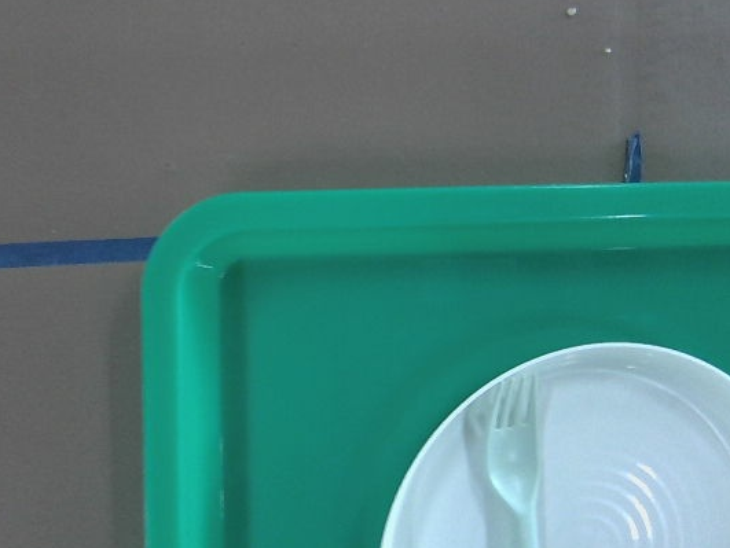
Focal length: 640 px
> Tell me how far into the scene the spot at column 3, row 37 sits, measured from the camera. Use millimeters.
249
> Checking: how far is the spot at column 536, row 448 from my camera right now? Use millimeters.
263
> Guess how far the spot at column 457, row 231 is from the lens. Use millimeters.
246
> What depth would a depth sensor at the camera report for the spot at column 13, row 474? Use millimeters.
254
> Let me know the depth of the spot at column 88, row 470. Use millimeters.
258
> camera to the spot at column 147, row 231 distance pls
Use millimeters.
258
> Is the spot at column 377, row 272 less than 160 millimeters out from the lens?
Nope
